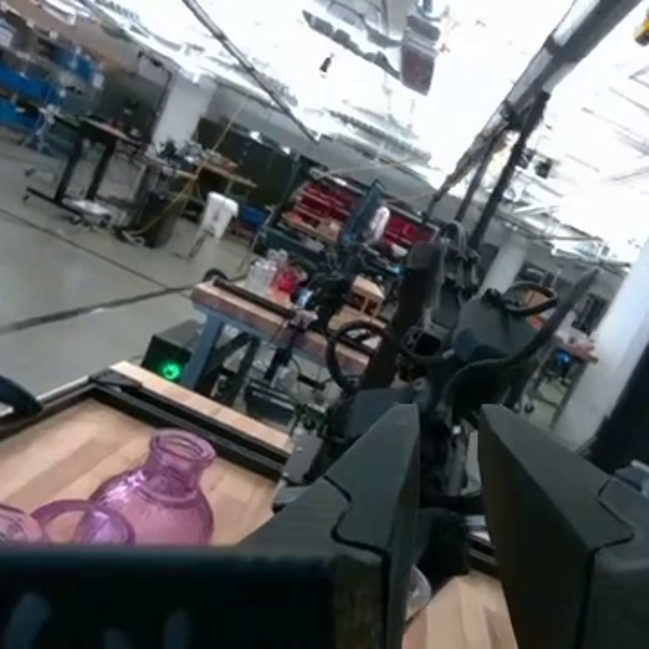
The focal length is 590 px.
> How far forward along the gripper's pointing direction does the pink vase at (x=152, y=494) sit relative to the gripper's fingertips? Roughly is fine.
That'd be 12 centimetres.
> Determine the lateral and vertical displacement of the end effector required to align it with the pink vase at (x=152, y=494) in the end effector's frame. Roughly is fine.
It's 12 centimetres to the left and 10 centimetres down in the gripper's frame.
